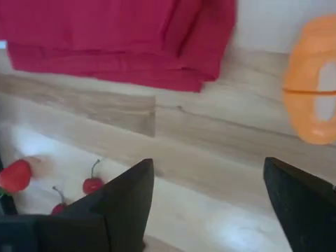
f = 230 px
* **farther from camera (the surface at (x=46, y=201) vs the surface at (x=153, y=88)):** the surface at (x=46, y=201)
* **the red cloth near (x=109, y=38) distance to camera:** 191 millimetres
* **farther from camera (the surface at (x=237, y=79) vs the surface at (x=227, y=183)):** the surface at (x=227, y=183)
